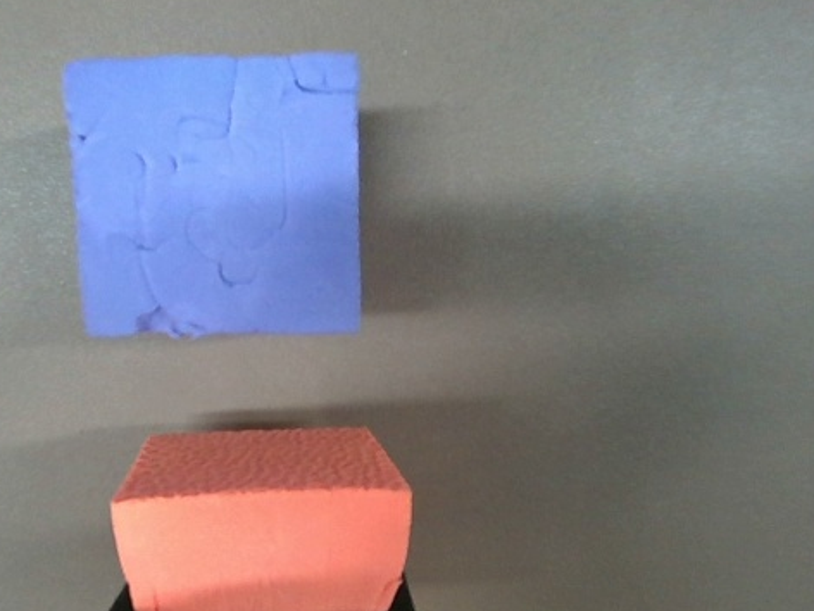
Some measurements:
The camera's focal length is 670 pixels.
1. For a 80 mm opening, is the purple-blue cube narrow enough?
yes
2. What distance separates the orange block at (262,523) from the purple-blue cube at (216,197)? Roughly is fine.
69 mm
